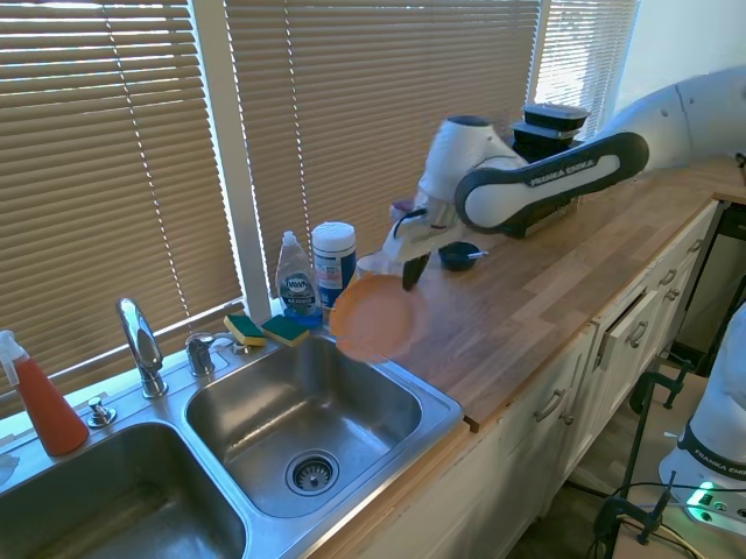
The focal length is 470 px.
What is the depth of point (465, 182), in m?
0.69
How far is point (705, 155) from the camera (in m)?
0.61
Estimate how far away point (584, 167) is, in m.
0.62
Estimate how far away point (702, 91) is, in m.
0.59
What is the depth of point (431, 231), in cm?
85.4
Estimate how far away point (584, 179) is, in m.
0.63
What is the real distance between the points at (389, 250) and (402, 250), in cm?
2.4
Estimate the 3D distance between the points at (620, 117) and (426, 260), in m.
0.41
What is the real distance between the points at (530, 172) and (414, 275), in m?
0.34
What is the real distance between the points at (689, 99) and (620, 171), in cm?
11.6
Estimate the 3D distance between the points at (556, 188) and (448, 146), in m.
0.19
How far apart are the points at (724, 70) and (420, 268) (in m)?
0.54
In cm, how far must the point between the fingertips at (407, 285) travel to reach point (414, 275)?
4.1
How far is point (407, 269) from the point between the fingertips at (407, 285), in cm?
4.7
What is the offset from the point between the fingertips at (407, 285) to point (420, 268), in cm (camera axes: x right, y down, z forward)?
2.3, -3.5, -3.3
